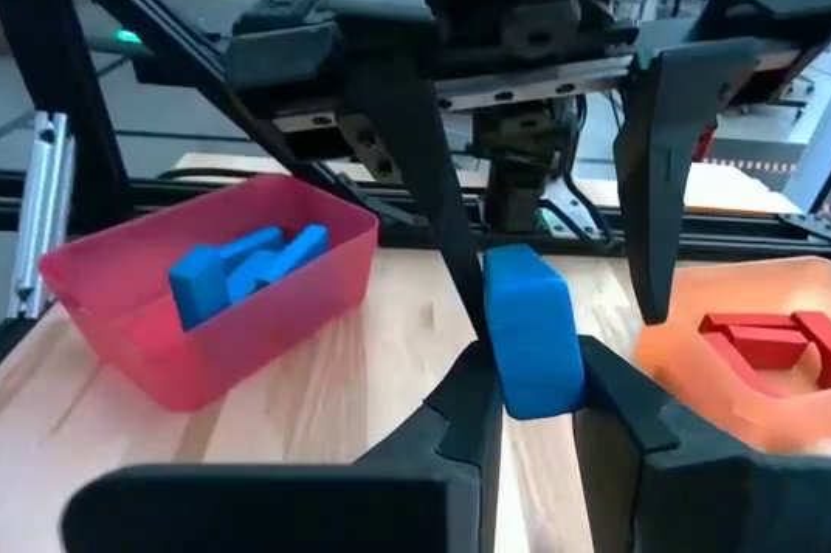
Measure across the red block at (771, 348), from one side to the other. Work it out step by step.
True size ≈ 5.2 cm
Edge pixels: (737, 348), (803, 348)
Size in pixels = 803 − 737 = 66 px
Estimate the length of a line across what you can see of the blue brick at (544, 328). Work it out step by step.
True size ≈ 1.5 cm
Edge pixels: (490, 338), (574, 323)
Size in pixels = √((574 − 490)² + (338 − 323)²) = 85 px
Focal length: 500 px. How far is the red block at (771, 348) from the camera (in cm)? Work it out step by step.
Depth = focal length × true size ÷ size in pixels = 500 × 5.2 ÷ 66 = 39.4 cm
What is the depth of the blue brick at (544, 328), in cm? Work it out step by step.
Depth = focal length × true size ÷ size in pixels = 500 × 1.5 ÷ 85 = 8.8 cm
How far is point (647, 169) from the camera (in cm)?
14.9
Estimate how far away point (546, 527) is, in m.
0.27
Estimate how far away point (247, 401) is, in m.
0.31
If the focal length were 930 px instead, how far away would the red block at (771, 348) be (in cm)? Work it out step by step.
Depth = focal length × true size ÷ size in pixels = 930 × 5.2 ÷ 66 = 73.3 cm
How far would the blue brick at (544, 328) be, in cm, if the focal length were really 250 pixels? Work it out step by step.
Depth = focal length × true size ÷ size in pixels = 250 × 1.5 ÷ 85 = 4.4 cm
